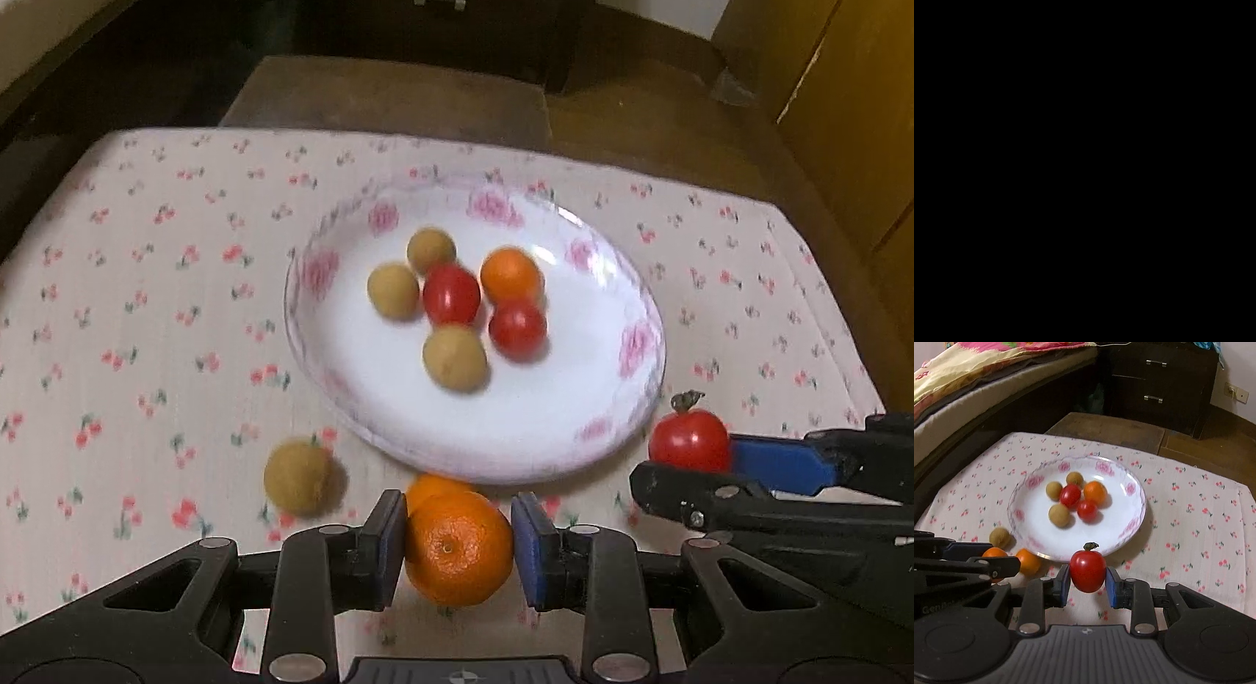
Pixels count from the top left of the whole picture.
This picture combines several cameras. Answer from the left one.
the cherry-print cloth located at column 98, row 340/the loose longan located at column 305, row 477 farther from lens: the cherry-print cloth
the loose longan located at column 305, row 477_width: 0.027m
